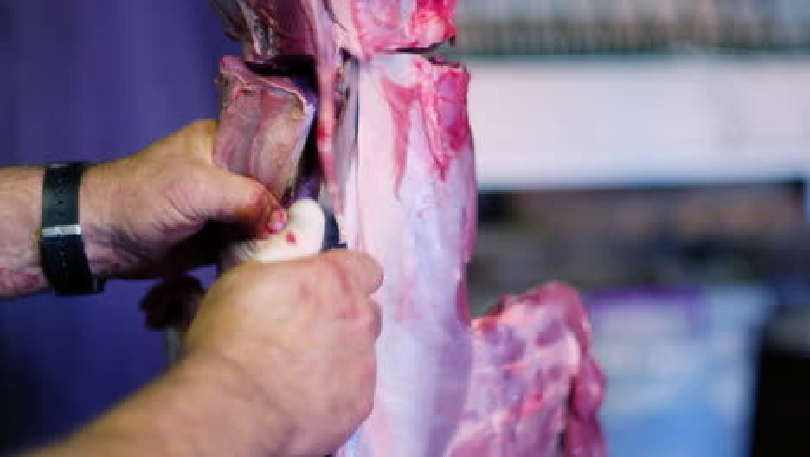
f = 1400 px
Measured from the camera, the black watch is 71.6 centimeters away.
The real width of the black watch is roughly 2.1 centimeters.
